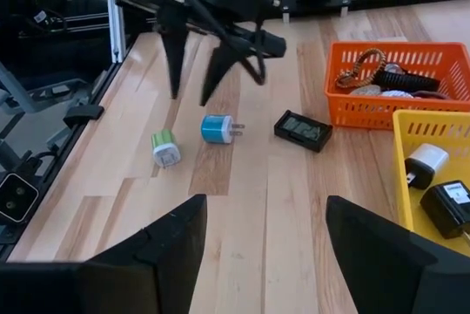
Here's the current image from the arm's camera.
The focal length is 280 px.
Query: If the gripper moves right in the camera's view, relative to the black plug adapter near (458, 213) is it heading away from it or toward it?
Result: toward it
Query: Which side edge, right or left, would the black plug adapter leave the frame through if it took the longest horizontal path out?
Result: left
